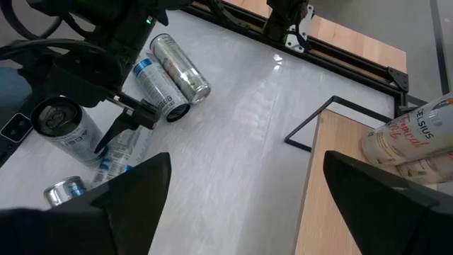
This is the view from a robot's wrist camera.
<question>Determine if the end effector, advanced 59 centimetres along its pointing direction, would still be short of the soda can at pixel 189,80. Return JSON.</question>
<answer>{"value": false}</answer>
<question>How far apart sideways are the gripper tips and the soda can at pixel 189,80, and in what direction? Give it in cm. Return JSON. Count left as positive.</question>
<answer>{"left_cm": 8.3}</answer>
